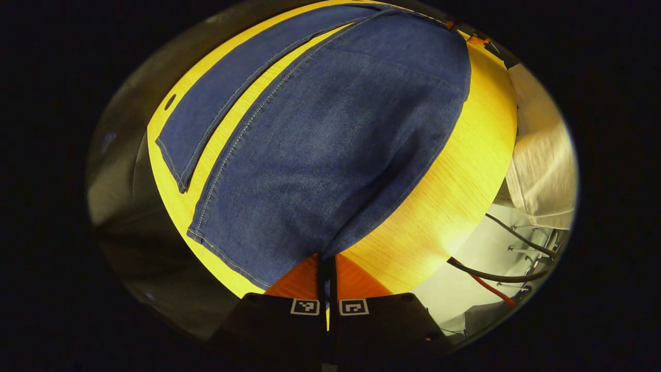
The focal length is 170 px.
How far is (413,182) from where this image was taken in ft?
0.421

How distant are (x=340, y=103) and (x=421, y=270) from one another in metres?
0.211

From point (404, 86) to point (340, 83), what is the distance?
0.067 meters

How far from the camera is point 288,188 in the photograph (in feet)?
0.492

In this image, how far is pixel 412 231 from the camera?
138 millimetres

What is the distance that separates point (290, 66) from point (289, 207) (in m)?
0.188

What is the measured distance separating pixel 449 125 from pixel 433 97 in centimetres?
3.7

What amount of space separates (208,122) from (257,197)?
0.158 meters

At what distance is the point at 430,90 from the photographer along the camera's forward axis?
11.9 centimetres

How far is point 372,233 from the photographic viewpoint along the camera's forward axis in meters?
0.145

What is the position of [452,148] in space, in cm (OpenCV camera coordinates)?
(12.1, -4.6, 12.6)

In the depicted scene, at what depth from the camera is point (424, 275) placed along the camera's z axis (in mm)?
138

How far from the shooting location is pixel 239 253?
0.540ft

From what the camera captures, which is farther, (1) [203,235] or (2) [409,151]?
(1) [203,235]

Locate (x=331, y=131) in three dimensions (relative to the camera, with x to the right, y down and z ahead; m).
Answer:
(0.000, -0.059, 0.141)

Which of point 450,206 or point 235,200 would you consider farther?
point 235,200

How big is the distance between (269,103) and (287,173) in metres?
0.095

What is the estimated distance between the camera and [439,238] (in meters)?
0.134

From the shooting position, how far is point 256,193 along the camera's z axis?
0.514ft

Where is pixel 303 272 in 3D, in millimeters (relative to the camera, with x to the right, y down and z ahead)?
(-19, 68, 104)

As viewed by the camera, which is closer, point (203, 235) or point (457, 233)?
point (457, 233)
